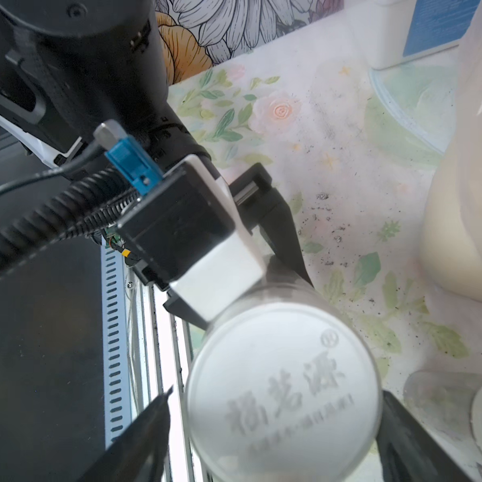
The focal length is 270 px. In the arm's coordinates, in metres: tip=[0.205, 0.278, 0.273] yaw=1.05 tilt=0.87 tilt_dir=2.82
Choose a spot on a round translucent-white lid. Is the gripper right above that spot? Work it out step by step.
Round translucent-white lid: at (281, 387)
Where the gripper would land: (272, 405)
Error right in the picture ≈ 0.007 m
Error up in the picture ≈ 0.006 m
Picture right, in the arm's axes = (cos(yaw), sin(yaw)) = (cos(1.05), sin(1.05)) = (0.498, 0.867)
Picture up, in the arm's axes = (-sin(yaw), cos(yaw)) = (-0.867, 0.498)
Move = error right × picture right + error up × picture up = 0.007 × (0.498, 0.867) + 0.006 × (-0.867, 0.498) = (-0.002, 0.009) m
Goal = tip + move = (0.205, 0.278) + (-0.002, 0.009) = (0.203, 0.287) m
Distance to move = √((-0.002)² + 0.009²) = 0.009 m
Lined up (within 0.02 m)? 0.009 < 0.02, so yes
